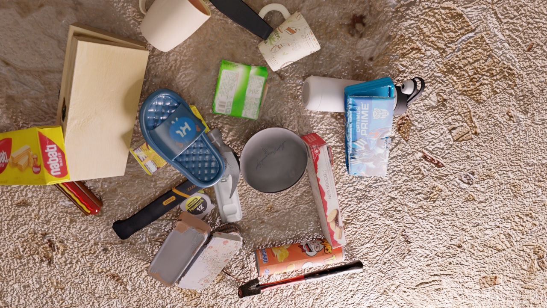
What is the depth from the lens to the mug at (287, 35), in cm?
73.6
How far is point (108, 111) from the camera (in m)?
0.629
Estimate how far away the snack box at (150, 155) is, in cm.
76.0
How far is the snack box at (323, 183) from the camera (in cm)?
88.8
